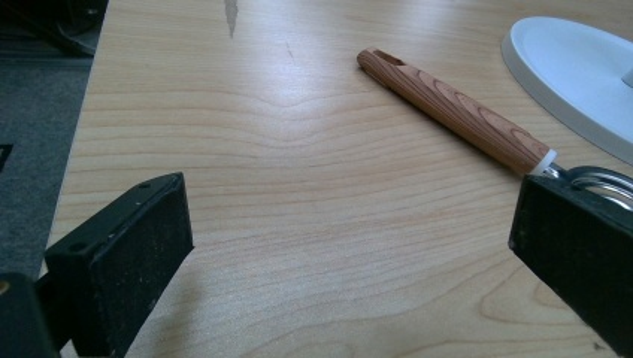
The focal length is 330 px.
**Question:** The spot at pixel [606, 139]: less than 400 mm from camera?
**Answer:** yes

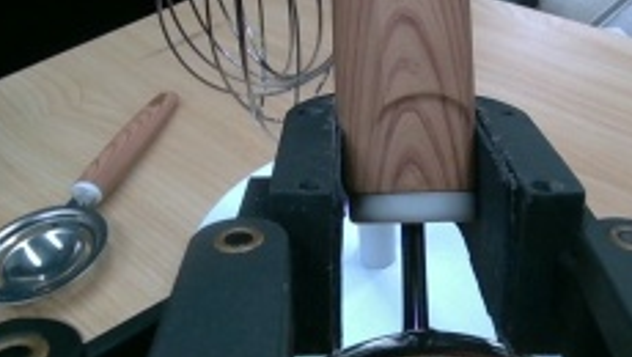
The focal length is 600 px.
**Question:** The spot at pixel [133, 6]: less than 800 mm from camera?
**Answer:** no

